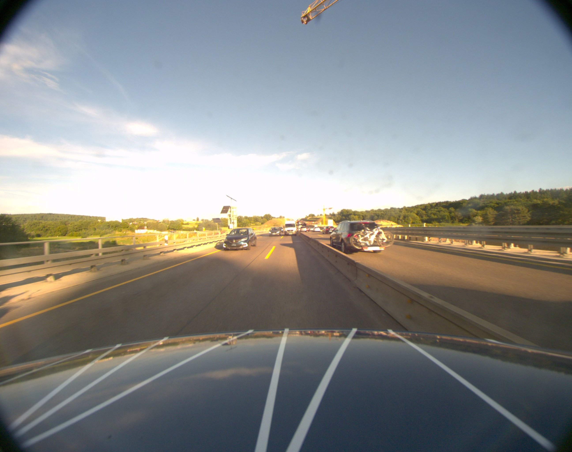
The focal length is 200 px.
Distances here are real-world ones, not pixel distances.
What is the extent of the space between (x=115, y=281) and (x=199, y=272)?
2.66 metres

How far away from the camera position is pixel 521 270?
259 inches

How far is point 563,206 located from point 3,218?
449 ft

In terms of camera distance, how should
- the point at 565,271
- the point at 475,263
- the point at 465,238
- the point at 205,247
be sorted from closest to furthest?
the point at 565,271
the point at 475,263
the point at 465,238
the point at 205,247

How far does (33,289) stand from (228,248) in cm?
816

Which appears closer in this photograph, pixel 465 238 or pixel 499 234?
pixel 499 234

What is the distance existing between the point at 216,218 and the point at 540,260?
31.9 m

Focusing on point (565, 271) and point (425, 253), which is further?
point (425, 253)

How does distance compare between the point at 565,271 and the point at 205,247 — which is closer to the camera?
the point at 565,271

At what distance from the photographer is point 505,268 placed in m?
6.81

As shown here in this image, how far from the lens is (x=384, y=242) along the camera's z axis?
26.0ft

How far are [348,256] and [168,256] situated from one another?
1042 cm

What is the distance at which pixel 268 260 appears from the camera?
10010 mm

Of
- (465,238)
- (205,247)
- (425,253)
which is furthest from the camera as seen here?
(205,247)

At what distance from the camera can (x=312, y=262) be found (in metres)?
9.12

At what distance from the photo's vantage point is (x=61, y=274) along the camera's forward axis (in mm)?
6068

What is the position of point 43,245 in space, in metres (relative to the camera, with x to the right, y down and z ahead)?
(-8.47, 0.60, 6.99)

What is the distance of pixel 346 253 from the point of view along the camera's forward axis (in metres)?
11.5

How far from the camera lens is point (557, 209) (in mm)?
63758

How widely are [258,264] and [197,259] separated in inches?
164

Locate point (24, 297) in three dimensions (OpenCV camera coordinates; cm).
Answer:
(-624, 165, 478)

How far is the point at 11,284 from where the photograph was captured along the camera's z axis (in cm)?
498

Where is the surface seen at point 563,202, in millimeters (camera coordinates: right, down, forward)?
(94131, -8743, 68301)
